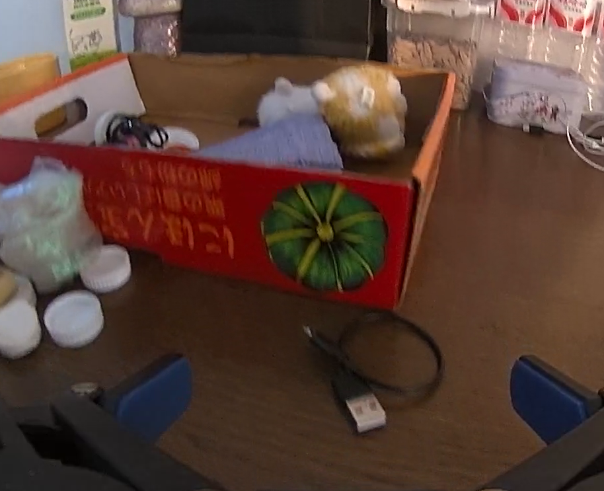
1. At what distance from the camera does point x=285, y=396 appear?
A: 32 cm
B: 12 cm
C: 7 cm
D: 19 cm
D: 19 cm
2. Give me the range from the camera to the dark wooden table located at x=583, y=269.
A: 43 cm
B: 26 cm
B: 26 cm
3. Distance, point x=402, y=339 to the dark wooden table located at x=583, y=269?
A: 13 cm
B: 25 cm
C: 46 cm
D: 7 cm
A: 13 cm
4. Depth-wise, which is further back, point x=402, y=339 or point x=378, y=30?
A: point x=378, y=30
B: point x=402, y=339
A: point x=378, y=30
